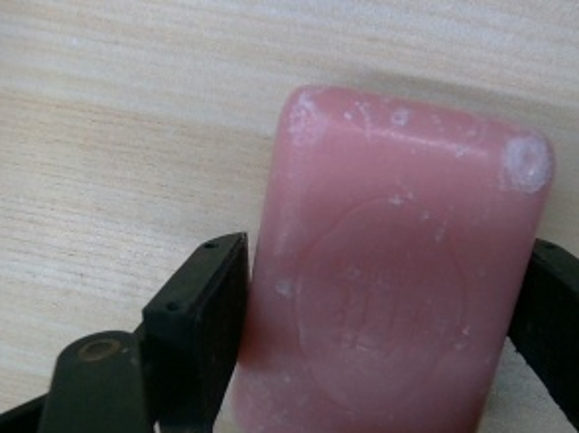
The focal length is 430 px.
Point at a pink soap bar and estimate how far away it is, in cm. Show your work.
Pixel: (406, 193)
Opposite edges: (256, 255), (511, 312)
Apparent size = √((511 − 256)² + (312 − 255)²) = 261 px
Actual size ≈ 4.4 cm
Depth = focal length × actual size / apparent size = 430 × 4.4 / 261 = 7.2 cm
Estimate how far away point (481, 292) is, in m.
0.07
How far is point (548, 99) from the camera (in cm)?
9.7
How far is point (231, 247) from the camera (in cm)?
8.5
